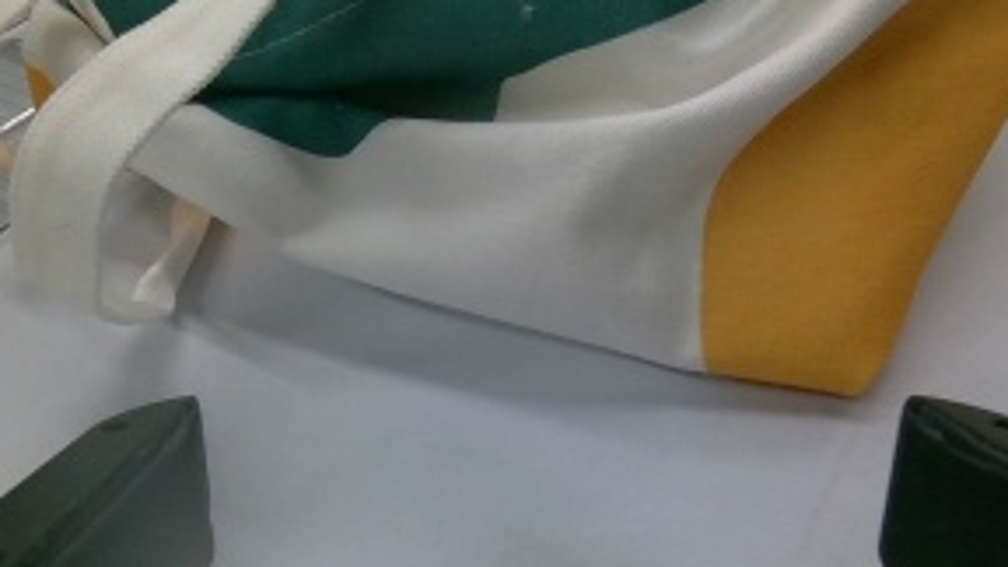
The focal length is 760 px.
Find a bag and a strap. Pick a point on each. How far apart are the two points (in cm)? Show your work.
Bag: pixel (638, 155), depth ≈ 15.2 cm
Strap: pixel (159, 64), depth ≈ 14.7 cm
Offset in the image plane ≈ 9.6 cm
Depth offset = 15.2 - 14.7 = 0.5 cm
Straight-line distance = sqrt(offset in the image plane^2 + depth offset^2) = sqrt(9.6^2 + 0.5^2) = 9.6 cm
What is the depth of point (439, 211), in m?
0.180
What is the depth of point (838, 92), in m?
0.157
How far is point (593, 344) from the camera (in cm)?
18.6
